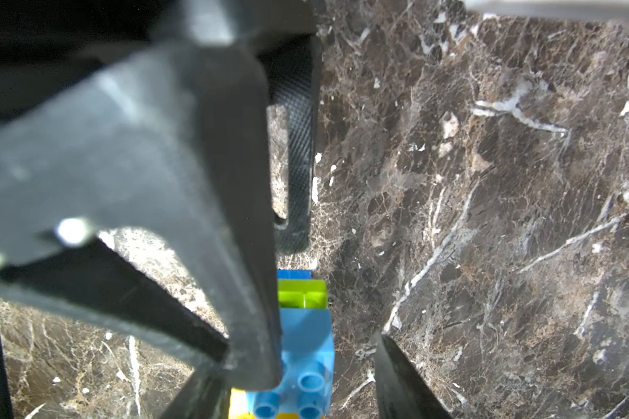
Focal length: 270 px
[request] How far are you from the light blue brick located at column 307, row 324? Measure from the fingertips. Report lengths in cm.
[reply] 0.9 cm
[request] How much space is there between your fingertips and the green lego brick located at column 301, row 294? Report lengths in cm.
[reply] 2.1 cm
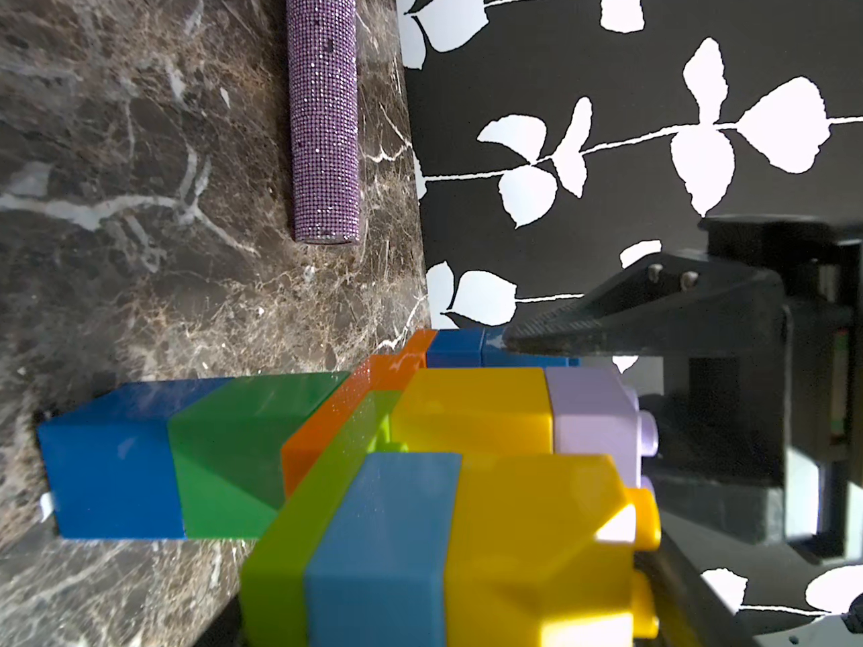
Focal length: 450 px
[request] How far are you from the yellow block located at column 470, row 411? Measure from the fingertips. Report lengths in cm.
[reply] 2.5 cm
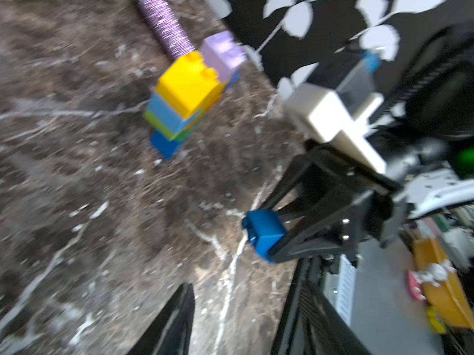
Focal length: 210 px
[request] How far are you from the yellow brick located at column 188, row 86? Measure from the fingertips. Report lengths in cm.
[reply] 13.8 cm
